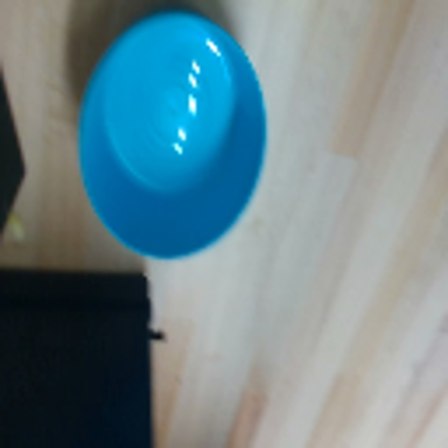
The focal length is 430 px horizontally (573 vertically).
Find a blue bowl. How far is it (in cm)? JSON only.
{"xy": [173, 124], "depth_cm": 31.3}
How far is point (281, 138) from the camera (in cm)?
33.5
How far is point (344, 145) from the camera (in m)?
0.345
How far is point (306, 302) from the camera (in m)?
0.413
